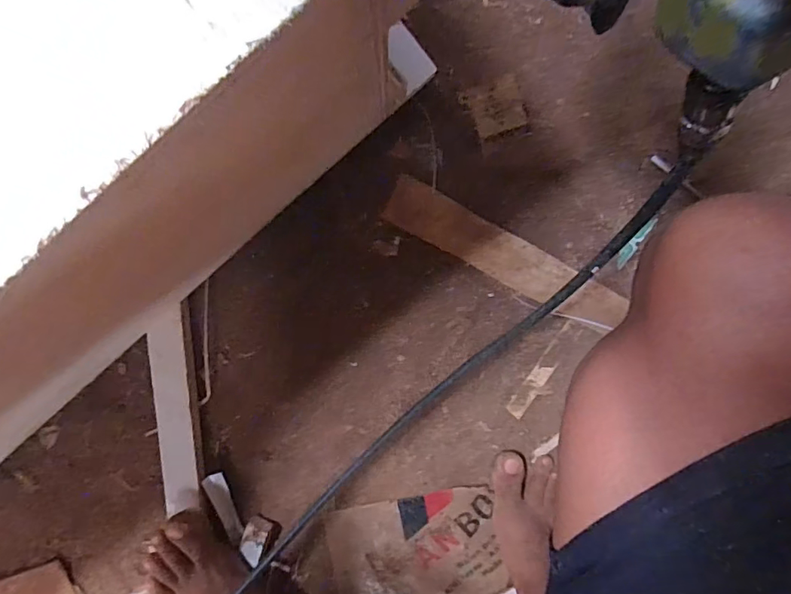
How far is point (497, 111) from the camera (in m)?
0.431
